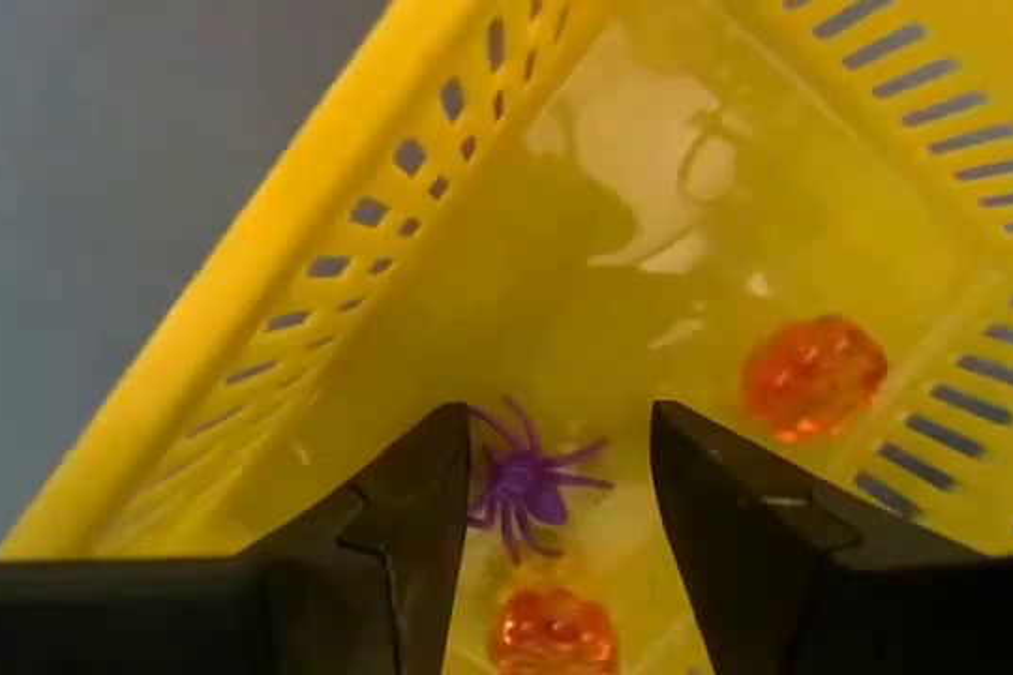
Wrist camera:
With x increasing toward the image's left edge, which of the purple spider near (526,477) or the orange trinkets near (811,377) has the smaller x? The orange trinkets
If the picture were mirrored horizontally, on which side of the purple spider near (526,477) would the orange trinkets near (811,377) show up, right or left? Left
